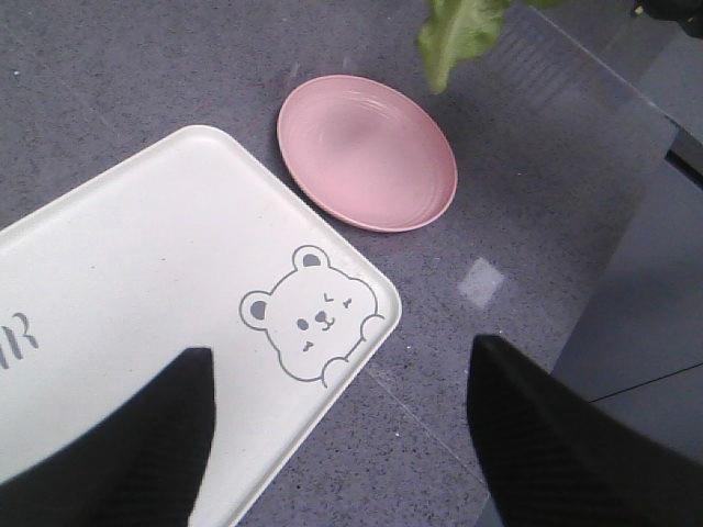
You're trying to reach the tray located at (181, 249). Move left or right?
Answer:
left
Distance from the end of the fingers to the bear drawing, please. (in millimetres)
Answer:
352
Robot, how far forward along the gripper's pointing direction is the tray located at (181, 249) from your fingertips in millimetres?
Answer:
325
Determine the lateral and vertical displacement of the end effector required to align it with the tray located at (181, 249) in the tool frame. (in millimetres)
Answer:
left 127 / down 105
